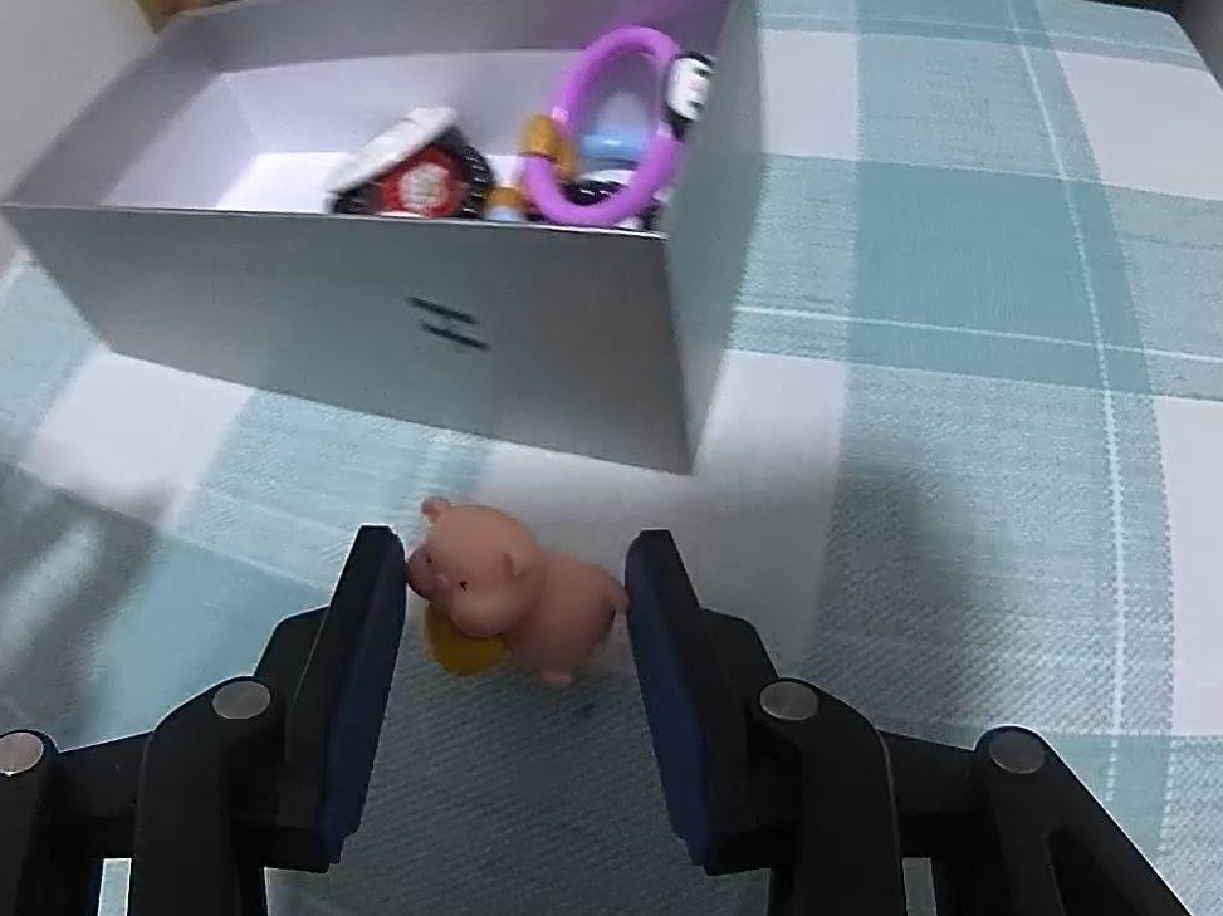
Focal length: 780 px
| farther from lens, the matte grey cardboard box or the soft pink rubber pig figurine | matte grey cardboard box |
| distance the soft pink rubber pig figurine at (x=482, y=568) to the matte grey cardboard box at (x=174, y=211) (mm) | 91 |
